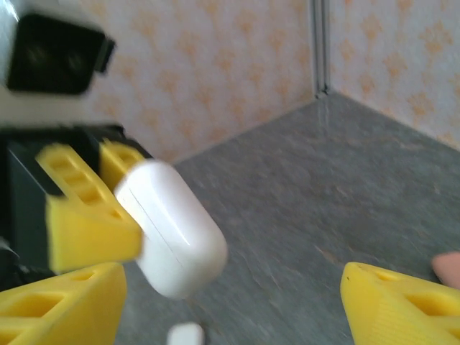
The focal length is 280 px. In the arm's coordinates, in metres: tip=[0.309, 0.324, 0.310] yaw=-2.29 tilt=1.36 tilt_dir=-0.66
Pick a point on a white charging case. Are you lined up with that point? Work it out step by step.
White charging case: at (184, 254)
Where the gripper would land, going straight down: below the picture
Offset right in the picture ≈ -0.023 m
Offset up in the picture ≈ 0.017 m
Picture right, in the arm's axes = (cos(yaw), sin(yaw)) = (cos(-2.29), sin(-2.29)) = (-0.659, -0.752)
Picture up, in the arm's axes = (-sin(yaw), cos(yaw)) = (0.752, -0.659)
Move = offset right * picture right + offset up * picture up = -0.023 * (-0.659, -0.752) + 0.017 * (0.752, -0.659) = (0.028, 0.006) m
New position = tip + move = (0.309, 0.324) + (0.028, 0.006) = (0.337, 0.330) m
Distance to move = sqrt(0.028^2 + 0.006^2) = 0.029 m
Lined up (within 0.02 m)? 0.029 >= 0.02, so no
